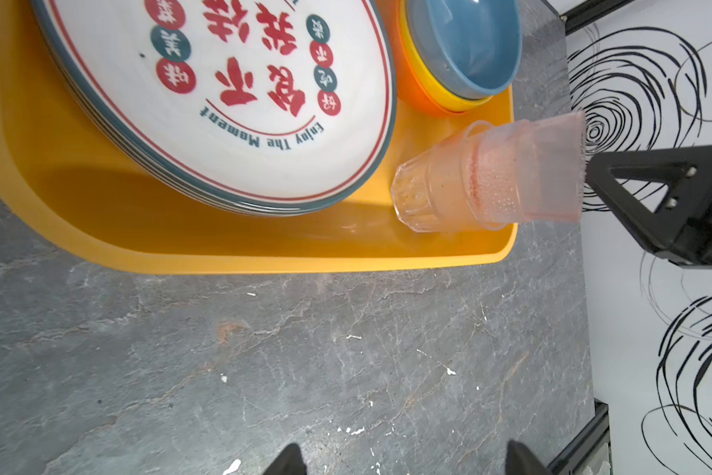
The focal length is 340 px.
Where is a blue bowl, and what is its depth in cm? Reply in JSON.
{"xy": [463, 8], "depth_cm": 29.9}
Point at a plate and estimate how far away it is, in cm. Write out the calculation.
Pixel: (225, 59)
Edges: (69, 83), (394, 83)
Size in the image = 394 − 69 = 325 px
Real size ≈ 19.1 cm
Distance = focal length × real size ÷ size in the image = 340 × 19.1 ÷ 325 = 20.0 cm
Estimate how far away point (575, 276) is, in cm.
62.4
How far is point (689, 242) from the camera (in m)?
0.223
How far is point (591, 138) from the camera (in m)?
0.687
